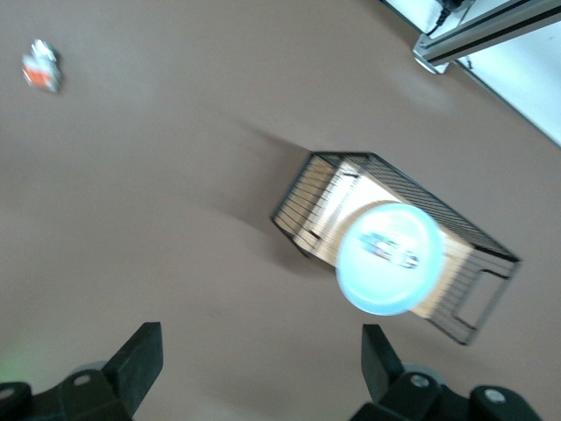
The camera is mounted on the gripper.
**Question:** Quick one: depth of the point at (x=397, y=117)? Answer in inches. Leave out the unit.
**Answer:** 27.1

**Question:** Give the depth of the point at (x=397, y=392) relative to the camera. Answer in inches. Leave out the unit.
**Answer:** 3.9

**Question:** Which is at a greater distance from the camera, the point at (x=479, y=383) or the point at (x=341, y=311)?
**Answer:** point at (x=479, y=383)

**Question:** Estimate how far from the lens the point at (x=233, y=403) is. Answer in inches. Leave out the unit.
**Answer:** 28.6

**Question:** what is distance of the point at (x=95, y=164) to the camera
Answer in inches. Leave out the unit.
**Answer:** 23.1

**Question:** What is the depth value of the point at (x=340, y=394)? Answer in inches. Leave out the unit.
**Answer:** 30.7

